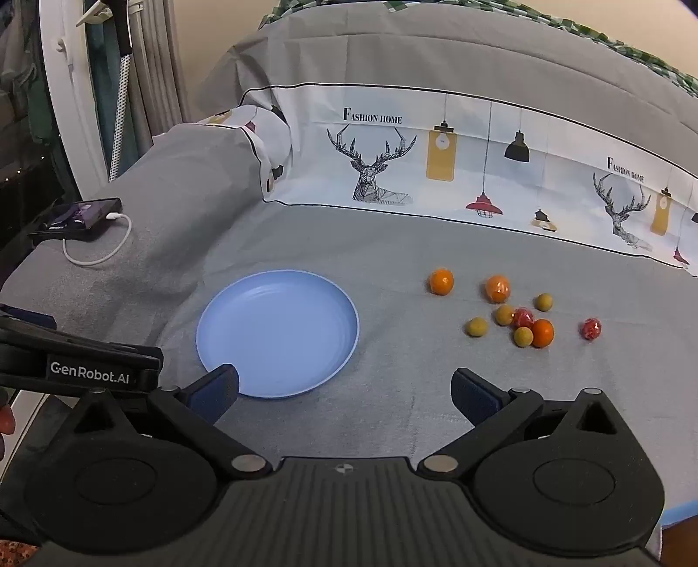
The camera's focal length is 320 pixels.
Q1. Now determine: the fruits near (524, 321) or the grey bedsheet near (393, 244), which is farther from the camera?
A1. The grey bedsheet.

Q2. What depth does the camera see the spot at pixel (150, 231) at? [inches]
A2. ~13.9 inches.

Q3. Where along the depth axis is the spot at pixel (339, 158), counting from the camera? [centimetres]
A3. ~68.3 centimetres.

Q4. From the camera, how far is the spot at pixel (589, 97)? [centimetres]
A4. ~46.4 centimetres.

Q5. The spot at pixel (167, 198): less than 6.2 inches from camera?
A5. No.

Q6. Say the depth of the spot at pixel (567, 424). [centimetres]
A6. ~6.3 centimetres.

